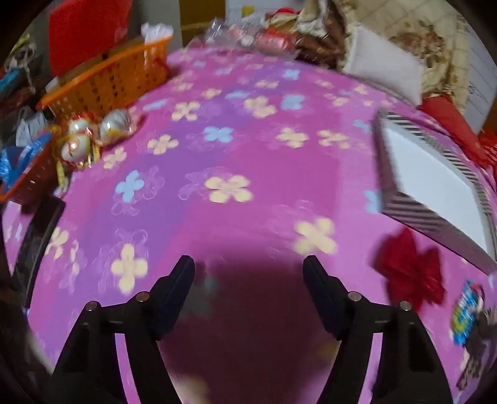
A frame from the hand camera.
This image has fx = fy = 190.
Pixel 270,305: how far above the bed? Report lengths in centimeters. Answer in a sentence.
It's 0.0 centimetres up.
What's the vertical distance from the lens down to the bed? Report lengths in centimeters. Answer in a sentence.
The camera is at 13.6 centimetres.
